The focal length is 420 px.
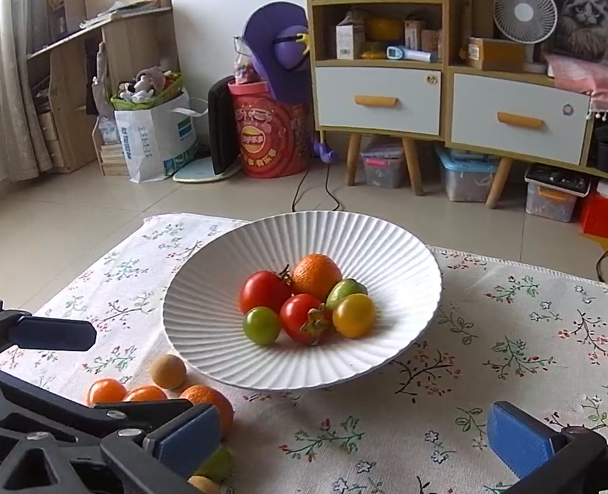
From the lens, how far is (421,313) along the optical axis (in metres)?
0.26

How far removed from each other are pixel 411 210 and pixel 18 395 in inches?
44.23

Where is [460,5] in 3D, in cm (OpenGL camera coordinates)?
(38.6, 66.0, -94.0)

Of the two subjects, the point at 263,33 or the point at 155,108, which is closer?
the point at 263,33

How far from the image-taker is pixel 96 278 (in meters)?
0.43

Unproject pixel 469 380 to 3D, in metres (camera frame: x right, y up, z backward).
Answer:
(0.111, -0.088, -0.259)

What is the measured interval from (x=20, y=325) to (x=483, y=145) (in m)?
1.08

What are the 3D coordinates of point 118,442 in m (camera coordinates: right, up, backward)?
(-0.041, -0.040, -0.078)

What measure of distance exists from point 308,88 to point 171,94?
1.891ft

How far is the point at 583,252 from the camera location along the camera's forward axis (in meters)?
0.91

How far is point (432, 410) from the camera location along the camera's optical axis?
0.24 m

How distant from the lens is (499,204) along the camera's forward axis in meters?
1.14

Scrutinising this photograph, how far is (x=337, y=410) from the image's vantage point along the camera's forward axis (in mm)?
251

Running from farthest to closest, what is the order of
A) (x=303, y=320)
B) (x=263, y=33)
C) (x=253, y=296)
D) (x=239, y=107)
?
1. (x=239, y=107)
2. (x=263, y=33)
3. (x=253, y=296)
4. (x=303, y=320)

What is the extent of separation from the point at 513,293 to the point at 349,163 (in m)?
1.00

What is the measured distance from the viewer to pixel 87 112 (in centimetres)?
163.1

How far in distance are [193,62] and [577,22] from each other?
1.41 metres

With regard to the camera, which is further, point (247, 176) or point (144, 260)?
point (247, 176)

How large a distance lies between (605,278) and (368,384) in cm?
86.1

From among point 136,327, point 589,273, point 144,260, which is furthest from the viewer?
point 589,273

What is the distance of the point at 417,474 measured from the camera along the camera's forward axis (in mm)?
205

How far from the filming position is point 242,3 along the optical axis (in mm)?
1382

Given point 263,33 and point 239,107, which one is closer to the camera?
point 263,33
